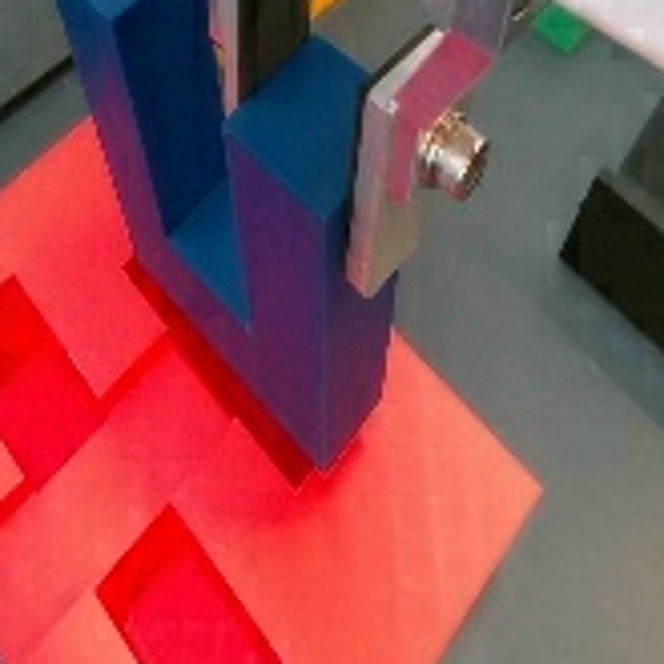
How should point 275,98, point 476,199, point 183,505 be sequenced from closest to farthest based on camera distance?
1. point 275,98
2. point 183,505
3. point 476,199

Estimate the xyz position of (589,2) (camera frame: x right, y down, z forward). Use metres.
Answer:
(0.027, -0.026, 0.068)

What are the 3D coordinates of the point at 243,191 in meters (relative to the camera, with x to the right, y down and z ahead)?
(-0.021, -0.024, 0.144)

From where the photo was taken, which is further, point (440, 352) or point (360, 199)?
point (440, 352)

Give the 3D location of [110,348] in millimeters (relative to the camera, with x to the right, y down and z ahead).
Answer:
(-88, 5, 243)

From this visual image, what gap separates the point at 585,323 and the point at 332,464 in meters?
0.177

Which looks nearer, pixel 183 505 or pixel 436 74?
pixel 436 74

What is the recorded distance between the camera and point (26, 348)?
0.277 m

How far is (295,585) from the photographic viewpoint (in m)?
0.214

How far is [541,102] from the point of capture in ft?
1.274

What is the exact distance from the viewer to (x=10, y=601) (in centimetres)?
21.3

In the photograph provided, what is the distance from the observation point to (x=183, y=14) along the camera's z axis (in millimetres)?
166

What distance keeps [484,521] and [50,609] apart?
0.507 feet

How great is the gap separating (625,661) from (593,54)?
0.276m

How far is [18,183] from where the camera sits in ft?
0.890

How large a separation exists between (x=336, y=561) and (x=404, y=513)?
28 millimetres

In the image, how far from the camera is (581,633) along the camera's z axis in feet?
0.879

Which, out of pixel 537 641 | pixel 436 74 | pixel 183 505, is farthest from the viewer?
pixel 537 641

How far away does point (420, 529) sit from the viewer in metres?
0.225

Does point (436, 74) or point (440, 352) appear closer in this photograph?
point (436, 74)

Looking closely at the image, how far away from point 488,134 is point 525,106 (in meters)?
0.030

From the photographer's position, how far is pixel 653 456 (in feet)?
0.991

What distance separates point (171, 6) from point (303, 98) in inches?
1.95
